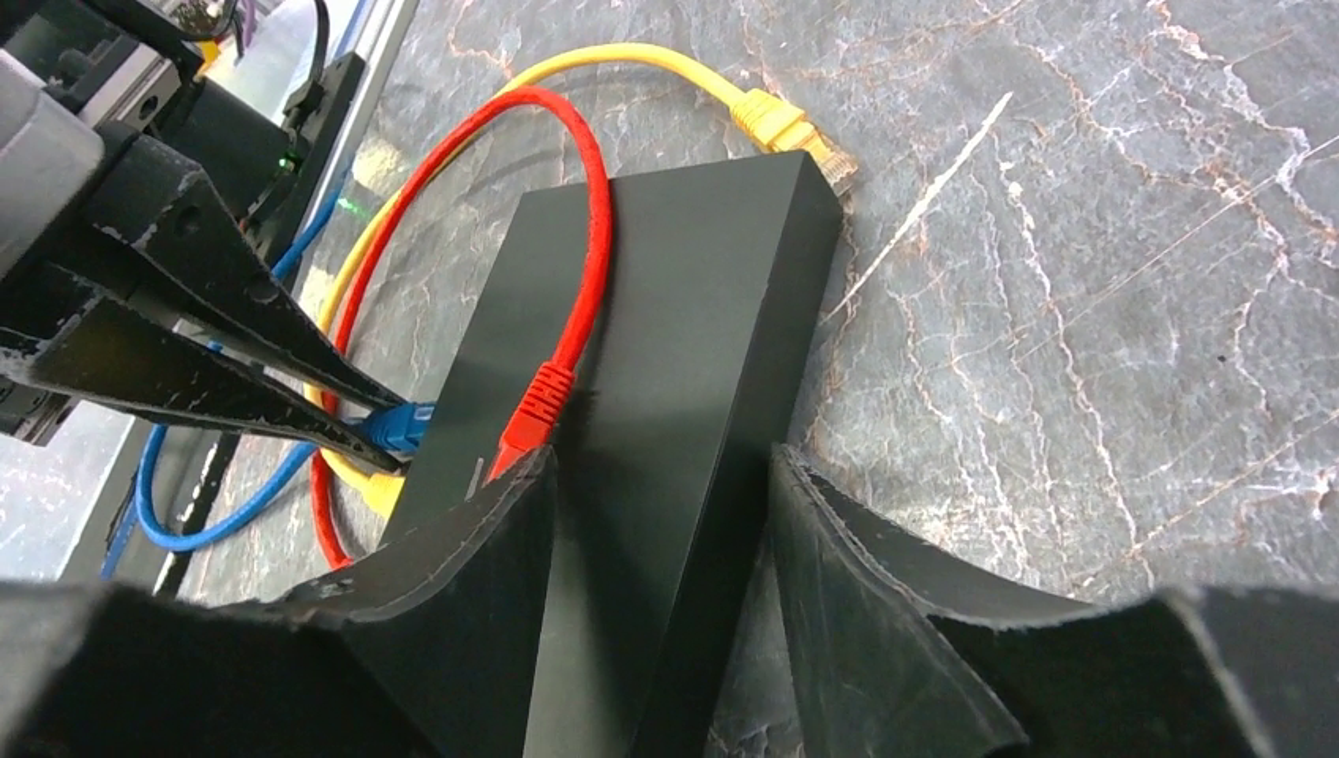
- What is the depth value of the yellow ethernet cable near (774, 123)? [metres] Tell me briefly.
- It's roughly 0.181 metres from the lens.
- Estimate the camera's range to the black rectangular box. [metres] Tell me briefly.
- 0.149 metres, roughly.
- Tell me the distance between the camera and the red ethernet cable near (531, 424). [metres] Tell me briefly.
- Roughly 0.155 metres from the viewpoint.
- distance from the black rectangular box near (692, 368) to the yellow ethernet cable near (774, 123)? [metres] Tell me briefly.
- Just about 0.077 metres.
